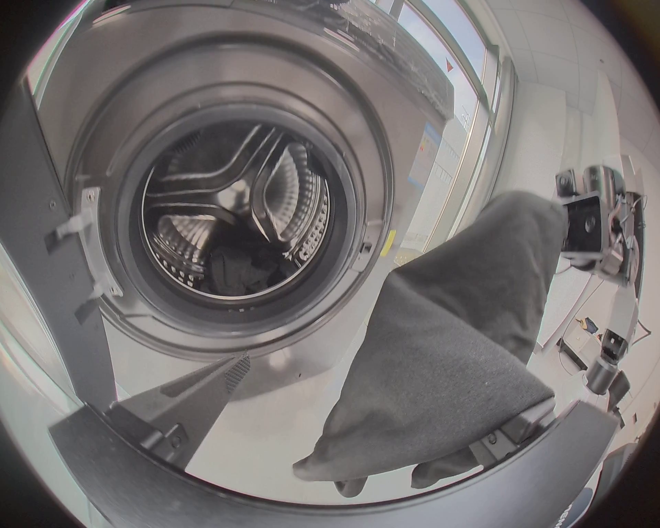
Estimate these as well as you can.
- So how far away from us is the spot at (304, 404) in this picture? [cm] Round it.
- 44 cm
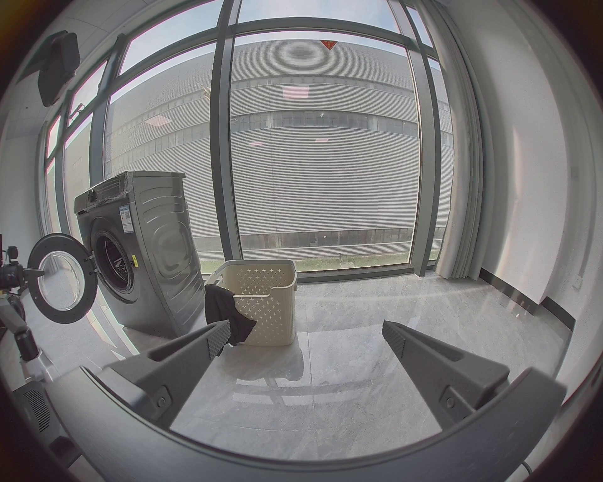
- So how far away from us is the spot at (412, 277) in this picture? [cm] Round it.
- 117 cm
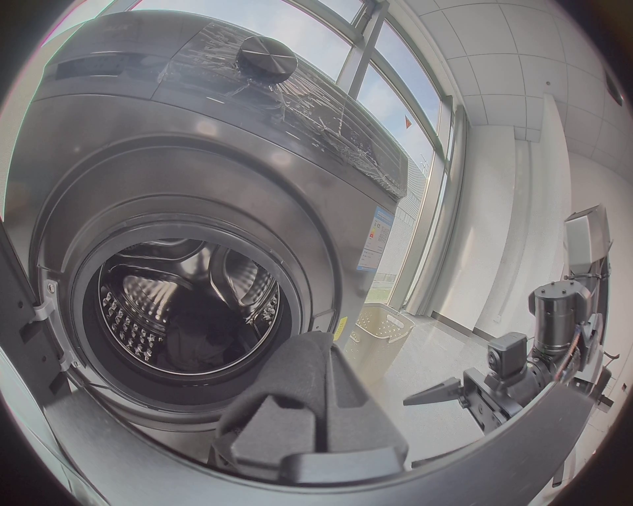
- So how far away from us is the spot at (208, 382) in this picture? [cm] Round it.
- 25 cm
